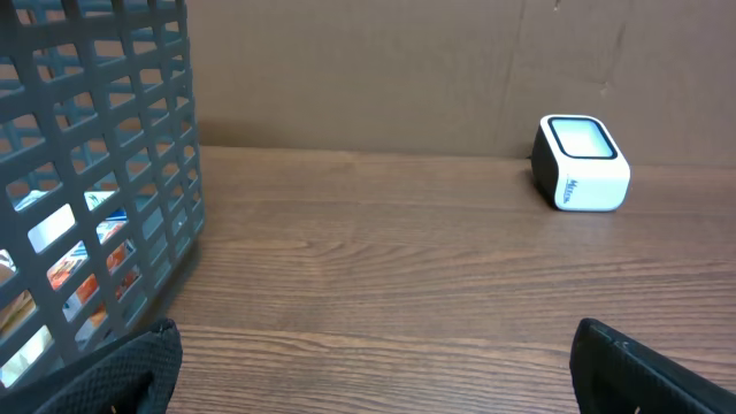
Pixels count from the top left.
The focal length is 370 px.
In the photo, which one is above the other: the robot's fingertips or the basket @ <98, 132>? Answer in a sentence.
In the photo, the basket @ <98, 132> is above the robot's fingertips.

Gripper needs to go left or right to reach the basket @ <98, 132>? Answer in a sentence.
Aligning the TCP with the basket @ <98, 132> requires a shift to the left.

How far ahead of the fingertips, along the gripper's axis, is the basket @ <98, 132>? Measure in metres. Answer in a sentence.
The approach depth from the fingertips to the basket @ <98, 132> is about 0.115 metres.

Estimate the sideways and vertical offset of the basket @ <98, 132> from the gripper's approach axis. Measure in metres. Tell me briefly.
You'd move 0.138 metres left and 0.024 metres up.

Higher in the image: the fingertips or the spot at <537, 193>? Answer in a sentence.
In the image, the spot at <537, 193> appears higher than the fingertips.

